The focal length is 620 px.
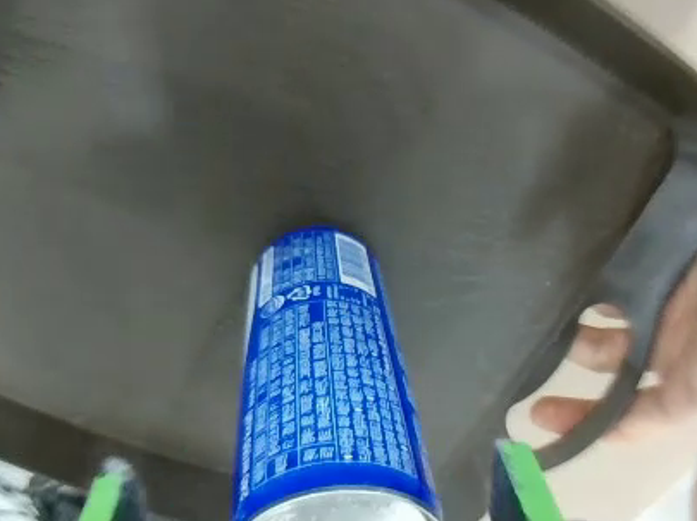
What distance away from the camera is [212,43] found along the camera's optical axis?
0.667 ft

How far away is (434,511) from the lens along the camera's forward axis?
0.444 ft

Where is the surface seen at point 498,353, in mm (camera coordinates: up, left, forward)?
(-42, -68, 278)

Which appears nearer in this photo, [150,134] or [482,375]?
[150,134]

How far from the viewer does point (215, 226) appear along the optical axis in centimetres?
23.7

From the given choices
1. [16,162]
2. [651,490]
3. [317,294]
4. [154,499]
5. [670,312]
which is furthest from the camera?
[651,490]

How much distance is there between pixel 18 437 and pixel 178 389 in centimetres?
8.4

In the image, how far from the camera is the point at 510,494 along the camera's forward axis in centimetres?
12.1

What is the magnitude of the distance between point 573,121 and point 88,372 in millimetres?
232

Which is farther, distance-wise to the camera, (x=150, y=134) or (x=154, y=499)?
(x=154, y=499)

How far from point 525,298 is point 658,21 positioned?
24.1cm

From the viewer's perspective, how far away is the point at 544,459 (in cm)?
27.9

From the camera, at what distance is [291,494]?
129 millimetres

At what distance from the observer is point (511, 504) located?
0.395 ft

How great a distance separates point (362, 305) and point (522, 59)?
10.6cm

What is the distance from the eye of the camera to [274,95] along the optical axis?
0.214m

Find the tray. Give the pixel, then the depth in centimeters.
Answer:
(162, 100), 21.1 centimeters

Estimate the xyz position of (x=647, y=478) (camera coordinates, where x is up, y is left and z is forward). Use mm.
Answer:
(-228, -317, 582)
